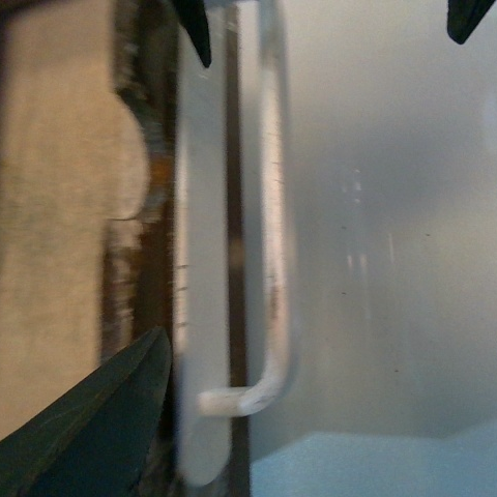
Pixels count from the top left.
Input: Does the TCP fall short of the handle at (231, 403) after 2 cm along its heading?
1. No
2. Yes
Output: 1. No
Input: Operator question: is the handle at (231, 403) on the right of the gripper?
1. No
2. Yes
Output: 1. No
